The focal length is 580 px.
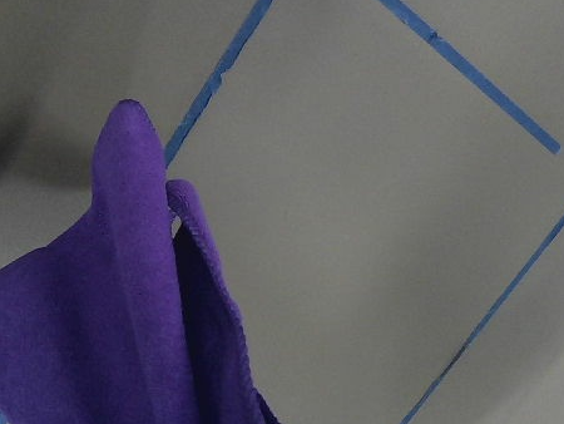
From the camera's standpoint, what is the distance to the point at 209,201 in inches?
16.38

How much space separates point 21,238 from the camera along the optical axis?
0.367m

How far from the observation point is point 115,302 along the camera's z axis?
25.7 cm

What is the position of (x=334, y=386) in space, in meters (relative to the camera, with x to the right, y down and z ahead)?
(0.049, 0.167, 0.567)

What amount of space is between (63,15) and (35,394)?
20.4 cm

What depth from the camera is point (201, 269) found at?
0.223m

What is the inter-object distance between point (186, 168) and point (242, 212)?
60 millimetres

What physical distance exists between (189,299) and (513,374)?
579 mm

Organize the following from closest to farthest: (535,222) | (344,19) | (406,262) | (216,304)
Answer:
(216,304) < (344,19) < (406,262) < (535,222)

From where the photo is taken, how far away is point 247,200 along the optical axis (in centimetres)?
42.9

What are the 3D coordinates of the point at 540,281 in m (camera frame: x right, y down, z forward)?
(0.270, 0.073, 0.633)

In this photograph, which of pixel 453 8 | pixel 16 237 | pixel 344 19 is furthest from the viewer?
pixel 453 8

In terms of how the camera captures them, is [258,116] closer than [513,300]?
Yes

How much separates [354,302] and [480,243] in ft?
0.451

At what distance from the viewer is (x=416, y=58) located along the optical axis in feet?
1.434

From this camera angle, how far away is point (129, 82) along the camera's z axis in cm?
35.3

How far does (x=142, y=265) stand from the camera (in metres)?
0.222

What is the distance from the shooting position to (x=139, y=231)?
0.232 m

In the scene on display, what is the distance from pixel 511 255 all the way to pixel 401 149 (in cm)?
20.0

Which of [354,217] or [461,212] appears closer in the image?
[354,217]

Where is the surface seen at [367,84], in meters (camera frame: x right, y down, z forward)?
(0.062, -0.093, 0.429)

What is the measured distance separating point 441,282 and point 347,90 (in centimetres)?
23.4

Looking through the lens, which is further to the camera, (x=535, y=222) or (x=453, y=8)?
(x=535, y=222)
